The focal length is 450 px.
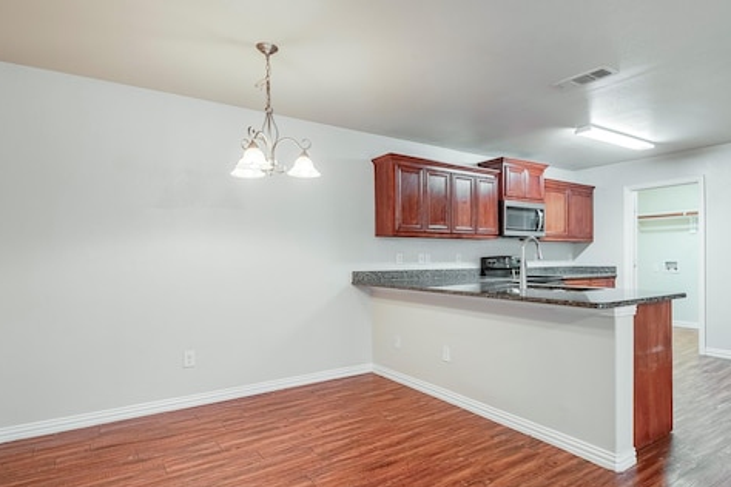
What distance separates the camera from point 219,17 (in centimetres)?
261

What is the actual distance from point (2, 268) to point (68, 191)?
26.0 inches

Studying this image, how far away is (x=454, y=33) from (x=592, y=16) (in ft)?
2.47

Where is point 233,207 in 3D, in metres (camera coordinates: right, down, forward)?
(-1.12, -0.30, 4.07)

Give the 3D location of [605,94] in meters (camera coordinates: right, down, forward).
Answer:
(1.92, -1.18, 3.47)

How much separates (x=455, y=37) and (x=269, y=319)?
2817 mm

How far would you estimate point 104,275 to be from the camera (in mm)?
3583

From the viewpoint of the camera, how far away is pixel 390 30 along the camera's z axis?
265 centimetres

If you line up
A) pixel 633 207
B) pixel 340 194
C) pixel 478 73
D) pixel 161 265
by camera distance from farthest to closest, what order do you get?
pixel 633 207
pixel 340 194
pixel 161 265
pixel 478 73

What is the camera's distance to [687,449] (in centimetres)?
258

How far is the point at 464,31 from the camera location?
2618 millimetres

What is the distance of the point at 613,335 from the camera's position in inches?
95.1

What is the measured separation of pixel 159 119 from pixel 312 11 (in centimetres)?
190

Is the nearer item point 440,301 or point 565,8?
point 565,8

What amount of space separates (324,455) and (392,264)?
2470 millimetres

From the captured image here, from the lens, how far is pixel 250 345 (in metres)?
4.10

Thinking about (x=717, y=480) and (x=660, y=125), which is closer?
(x=717, y=480)

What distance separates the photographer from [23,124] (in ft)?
11.2

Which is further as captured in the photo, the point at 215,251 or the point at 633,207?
the point at 633,207

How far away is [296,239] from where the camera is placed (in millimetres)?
4374

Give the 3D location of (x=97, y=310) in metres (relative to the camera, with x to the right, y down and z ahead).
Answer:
(-1.97, 0.51, 3.55)

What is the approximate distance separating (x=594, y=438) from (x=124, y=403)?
3.39 m

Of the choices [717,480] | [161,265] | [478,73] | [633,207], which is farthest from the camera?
[633,207]
